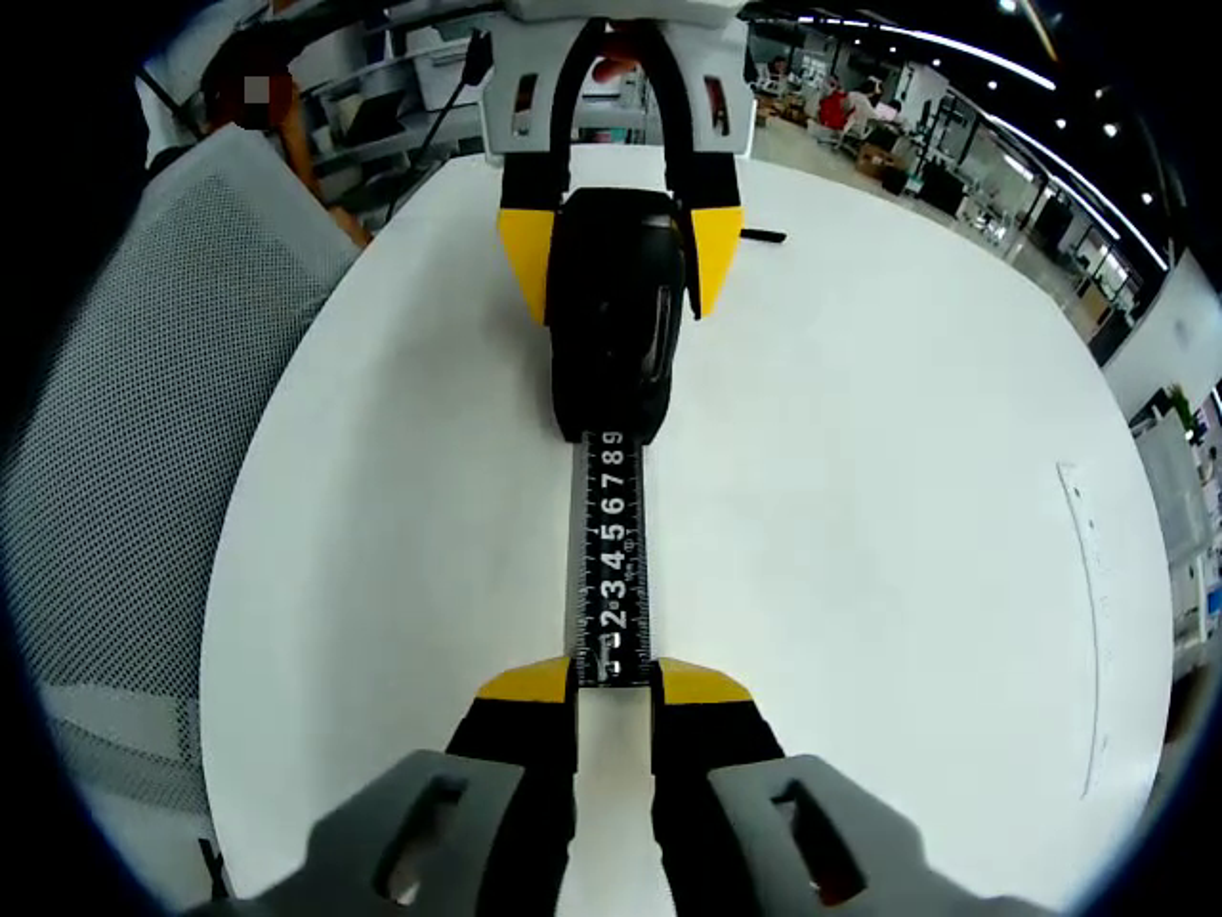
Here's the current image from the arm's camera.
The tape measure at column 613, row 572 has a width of 0.022 m.
